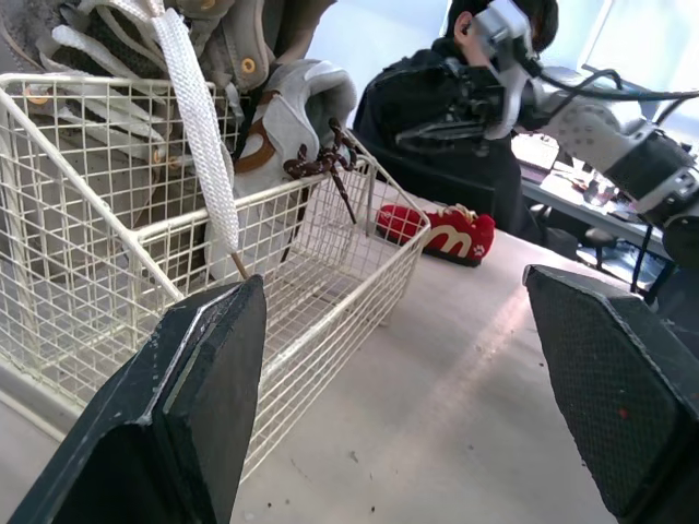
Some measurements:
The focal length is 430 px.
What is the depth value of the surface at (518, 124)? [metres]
0.386 m
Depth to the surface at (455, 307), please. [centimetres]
46.7 cm
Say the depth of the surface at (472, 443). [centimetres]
29.5 cm
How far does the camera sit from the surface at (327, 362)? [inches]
12.4 in
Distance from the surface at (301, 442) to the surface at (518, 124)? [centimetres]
31.9 cm
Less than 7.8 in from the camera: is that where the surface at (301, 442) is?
No
